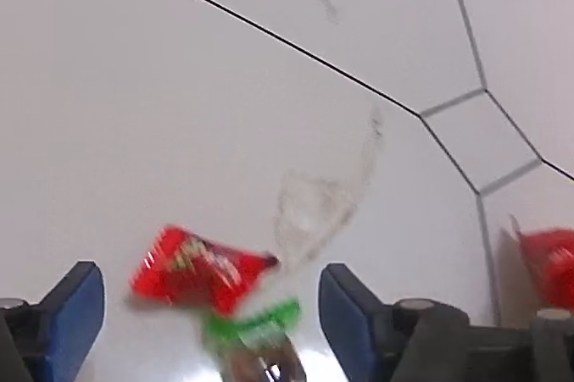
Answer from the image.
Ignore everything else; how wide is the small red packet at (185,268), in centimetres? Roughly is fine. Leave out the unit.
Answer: 2
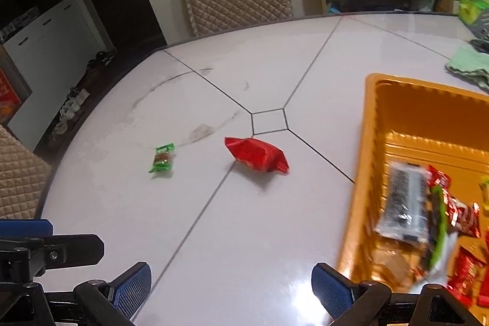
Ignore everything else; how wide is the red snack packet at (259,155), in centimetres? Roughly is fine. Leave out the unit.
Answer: 3
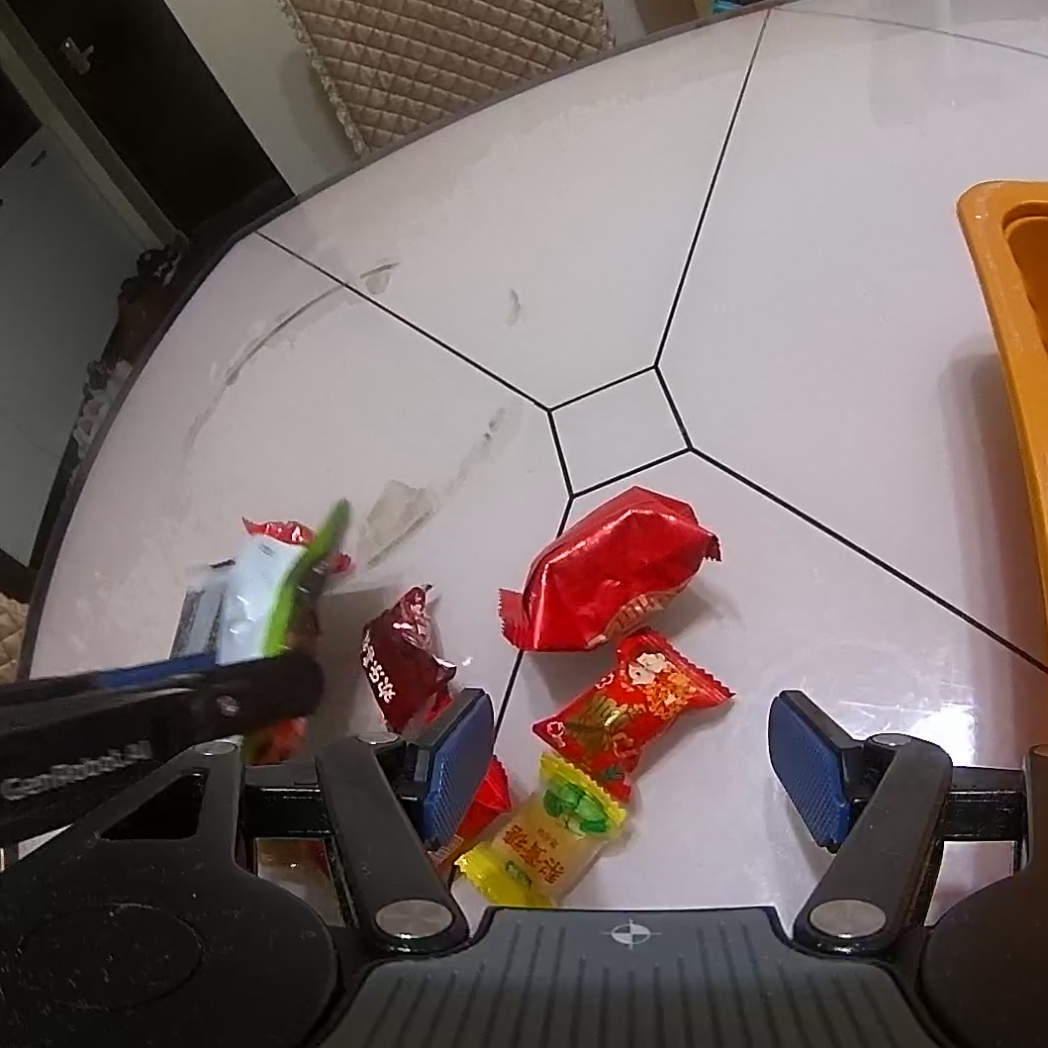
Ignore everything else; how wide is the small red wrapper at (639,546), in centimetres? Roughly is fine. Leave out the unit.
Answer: 3
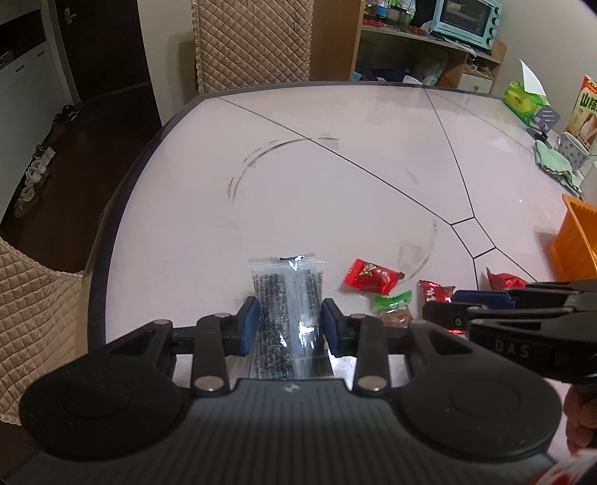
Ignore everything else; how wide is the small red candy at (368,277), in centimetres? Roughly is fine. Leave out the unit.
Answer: 2
